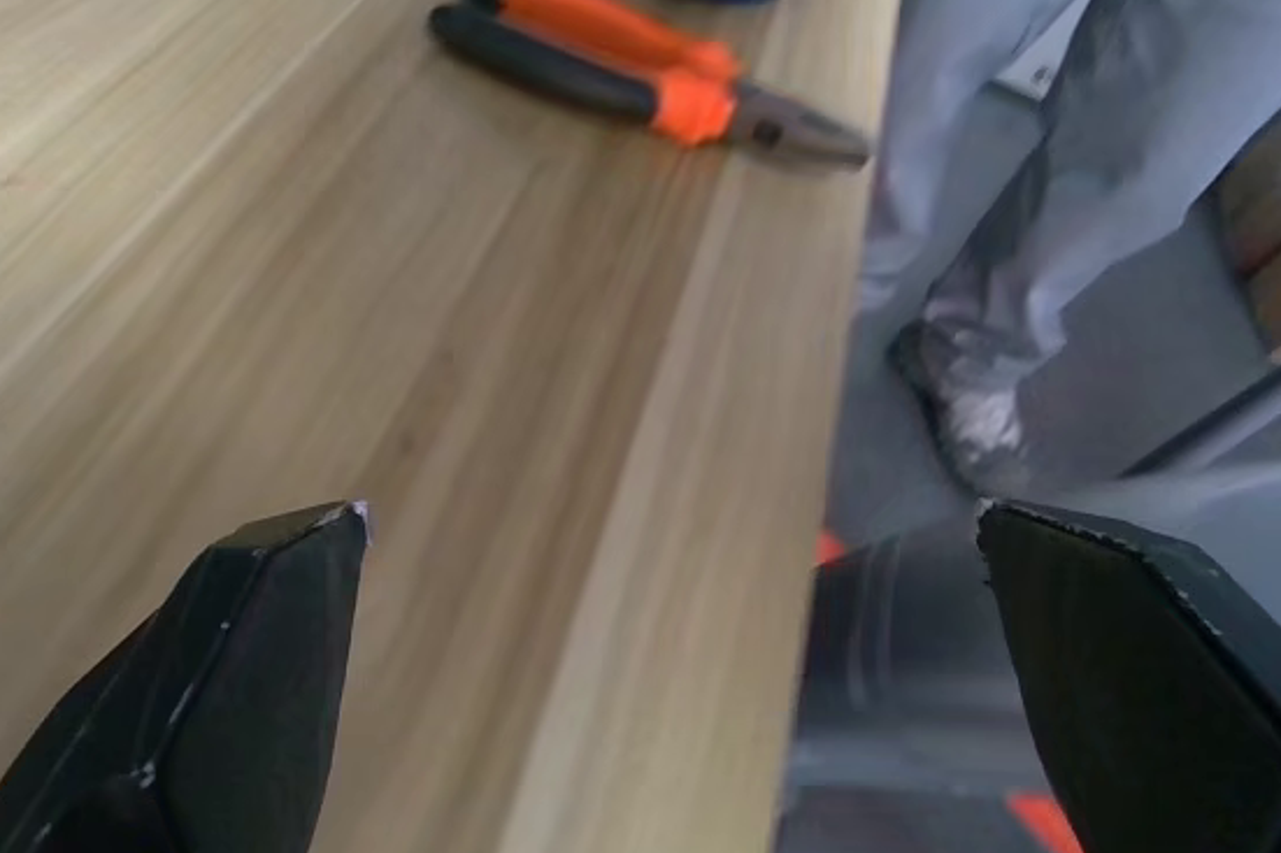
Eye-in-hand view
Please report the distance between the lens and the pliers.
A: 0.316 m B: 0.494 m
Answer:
A
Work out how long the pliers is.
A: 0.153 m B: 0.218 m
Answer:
A
